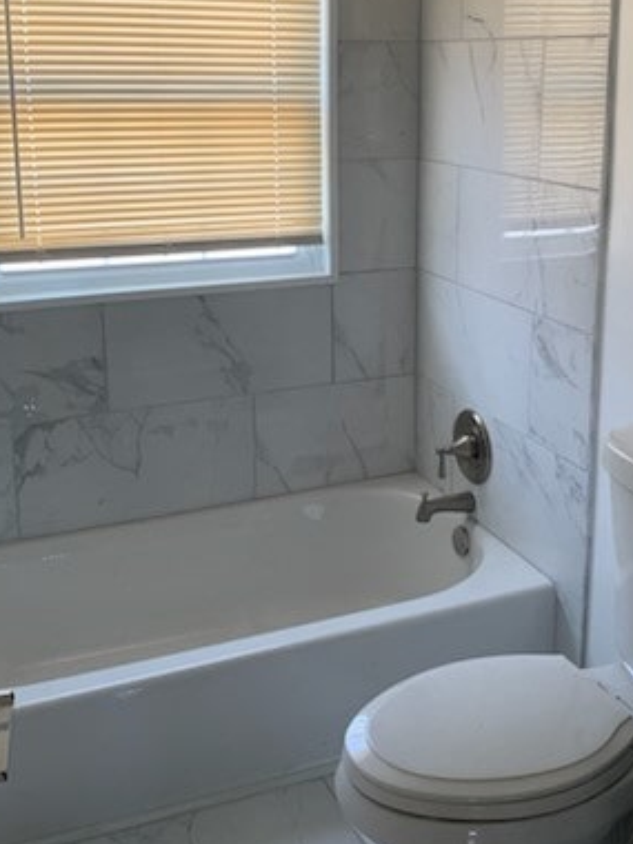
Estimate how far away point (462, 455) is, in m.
2.79
